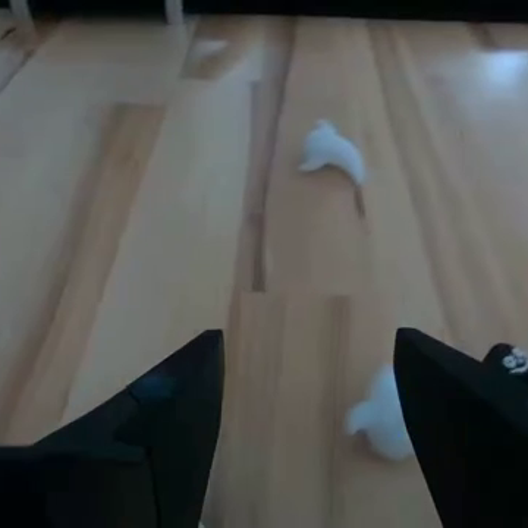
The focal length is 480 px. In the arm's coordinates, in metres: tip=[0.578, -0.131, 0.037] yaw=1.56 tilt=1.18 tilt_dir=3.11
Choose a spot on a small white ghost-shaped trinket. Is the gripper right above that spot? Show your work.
Small white ghost-shaped trinket: pixel (333, 151)
Spot straight below the gripper: (293, 419)
Gap right in the picture ≈ 0.024 m
Gap up in the picture ≈ 0.124 m
Picture right, in the arm's axes = (cos(yaw), sin(yaw)) = (cos(1.56), sin(1.56)) = (0.011, 1.000)
Picture up, in the arm's axes = (-sin(yaw), cos(yaw)) = (-1.000, 0.011)
Move = gap right × picture right + gap up × picture up = 0.024 × (0.011, 1.000) + 0.124 × (-1.000, 0.011) = (-0.124, 0.025) m
Goal = tip + move = (0.578, -0.131) + (-0.124, 0.025) = (0.454, -0.106) m
Length of the move = √((-0.124)² + 0.025²) = 0.126 m
Lined up (within 0.02 m)? 0.126 ≥ 0.02, so no
